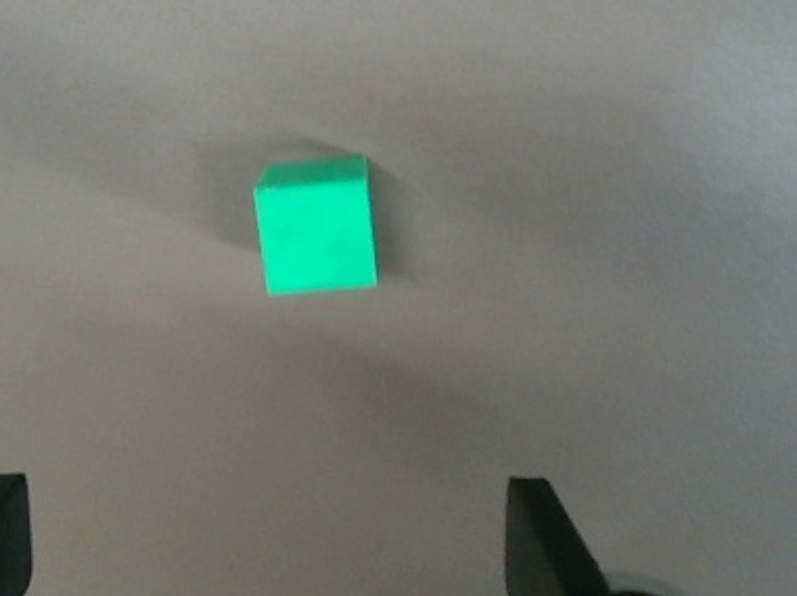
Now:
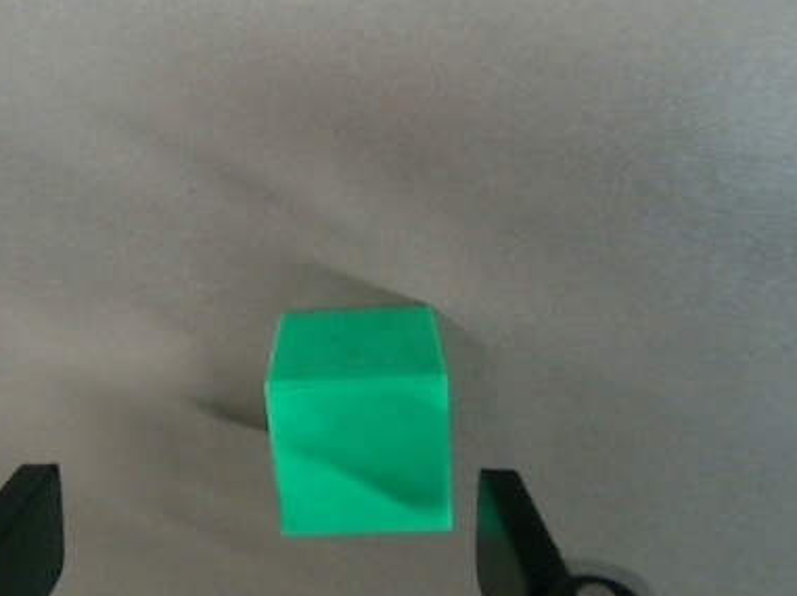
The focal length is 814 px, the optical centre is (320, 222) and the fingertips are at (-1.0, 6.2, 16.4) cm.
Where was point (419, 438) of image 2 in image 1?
[352, 222]
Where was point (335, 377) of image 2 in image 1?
[299, 184]
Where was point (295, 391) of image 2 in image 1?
[273, 194]
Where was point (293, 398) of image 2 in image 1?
[273, 198]
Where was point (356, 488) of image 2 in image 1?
[313, 256]
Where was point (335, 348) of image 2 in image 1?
[301, 172]
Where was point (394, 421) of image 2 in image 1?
[336, 212]
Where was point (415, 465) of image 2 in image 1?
[350, 240]
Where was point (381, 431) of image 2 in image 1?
[331, 221]
